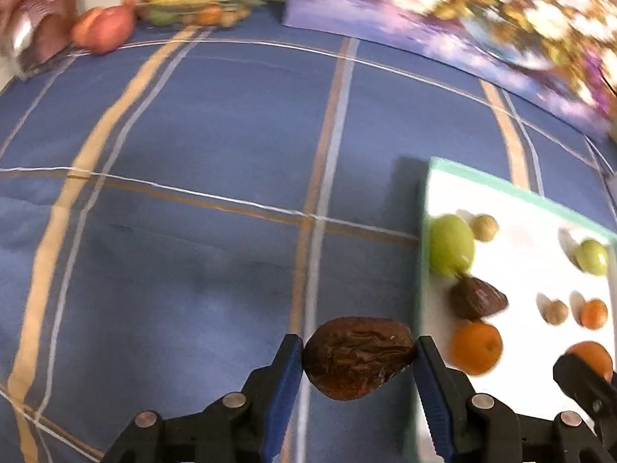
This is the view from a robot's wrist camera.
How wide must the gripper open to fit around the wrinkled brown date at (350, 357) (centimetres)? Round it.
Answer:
4 centimetres
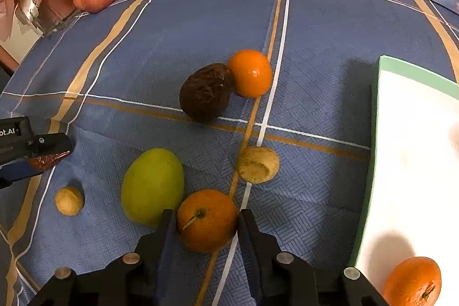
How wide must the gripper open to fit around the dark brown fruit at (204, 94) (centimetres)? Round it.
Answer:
3 centimetres
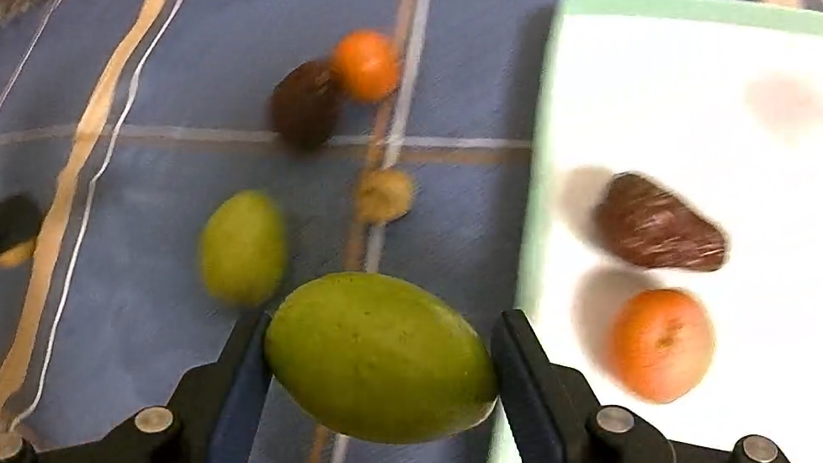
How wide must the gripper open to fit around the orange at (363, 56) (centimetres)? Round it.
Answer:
3 centimetres
